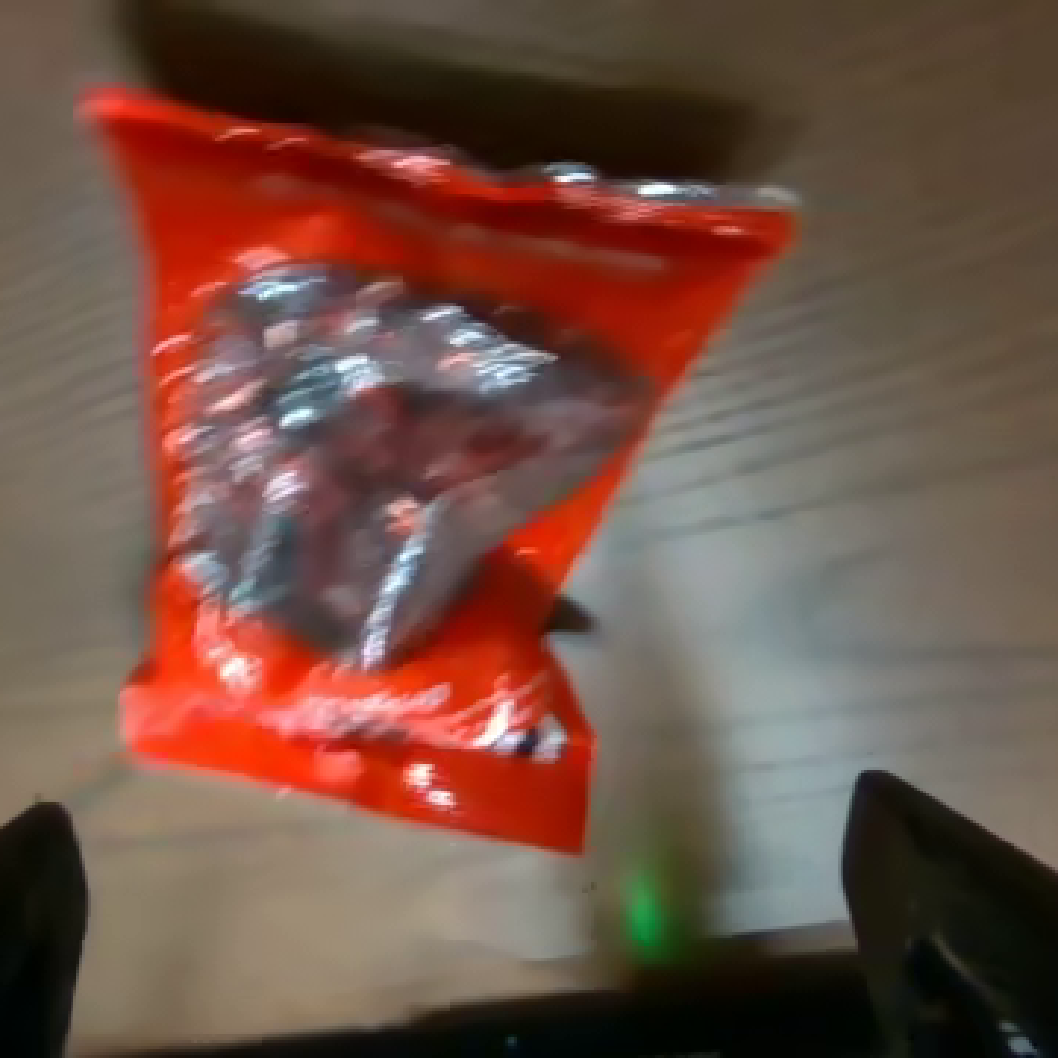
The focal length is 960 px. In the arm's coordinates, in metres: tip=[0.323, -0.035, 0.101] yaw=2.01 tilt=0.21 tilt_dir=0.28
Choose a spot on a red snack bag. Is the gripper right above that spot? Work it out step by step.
Red snack bag: at (433, 321)
Where the gripper would land: (460, 435)
Error right in the picture ≈ -0.004 m
Error up in the picture ≈ 0.020 m
Picture right, in the arm's axes = (cos(yaw), sin(yaw)) = (cos(2.01), sin(2.01)) = (-0.425, 0.905)
Picture up, in the arm's axes = (-sin(yaw), cos(yaw)) = (-0.905, -0.425)
Move = error right · picture right + error up · picture up = -0.004 · (-0.425, 0.905) + 0.020 · (-0.905, -0.425) = (-0.016, -0.012) m
New position = tip + move = (0.323, -0.035) + (-0.016, -0.012) = (0.307, -0.047) m
Distance to move = √((-0.016)² + (-0.012)²) = 0.02000 m
Lined up (within 0.02 m)? 0.02000 ≥ 0.02, so no
